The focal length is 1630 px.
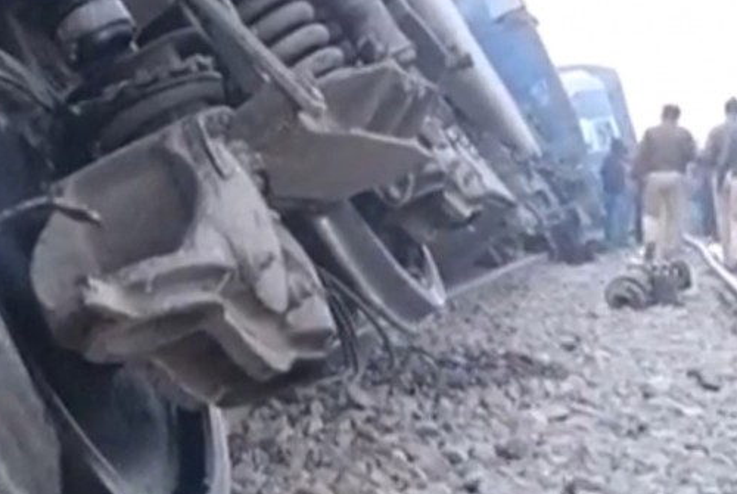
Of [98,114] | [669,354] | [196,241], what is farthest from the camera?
[669,354]

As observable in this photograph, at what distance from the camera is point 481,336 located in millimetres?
7225

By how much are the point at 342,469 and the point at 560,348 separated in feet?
10.9

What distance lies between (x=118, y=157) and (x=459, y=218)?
2322 millimetres

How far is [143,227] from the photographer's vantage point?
2677 millimetres

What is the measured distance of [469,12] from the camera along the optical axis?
483 inches

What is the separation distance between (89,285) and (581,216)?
1078cm

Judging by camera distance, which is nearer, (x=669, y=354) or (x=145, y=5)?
(x=145, y=5)

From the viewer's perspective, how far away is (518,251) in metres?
11.1

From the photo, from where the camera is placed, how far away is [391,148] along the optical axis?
3.18 m

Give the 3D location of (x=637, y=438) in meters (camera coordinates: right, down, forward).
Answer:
(0.81, 0.58, 4.96)

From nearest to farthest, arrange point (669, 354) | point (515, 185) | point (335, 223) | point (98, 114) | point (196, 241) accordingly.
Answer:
1. point (196, 241)
2. point (98, 114)
3. point (335, 223)
4. point (669, 354)
5. point (515, 185)

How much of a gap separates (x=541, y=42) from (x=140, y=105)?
9.79 m

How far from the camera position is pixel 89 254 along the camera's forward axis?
2603 millimetres

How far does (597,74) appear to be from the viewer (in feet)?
55.5

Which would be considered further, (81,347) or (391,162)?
(391,162)

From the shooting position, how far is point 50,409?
2659 mm

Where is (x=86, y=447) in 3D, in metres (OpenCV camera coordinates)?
(-0.46, 0.33, 2.66)

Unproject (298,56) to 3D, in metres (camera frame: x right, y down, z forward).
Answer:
(-0.16, -0.42, 3.62)

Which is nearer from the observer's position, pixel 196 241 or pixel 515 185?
pixel 196 241

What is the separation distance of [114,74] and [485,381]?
9.67 ft

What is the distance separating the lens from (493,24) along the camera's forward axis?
12334mm

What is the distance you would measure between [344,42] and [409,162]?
1.06 m
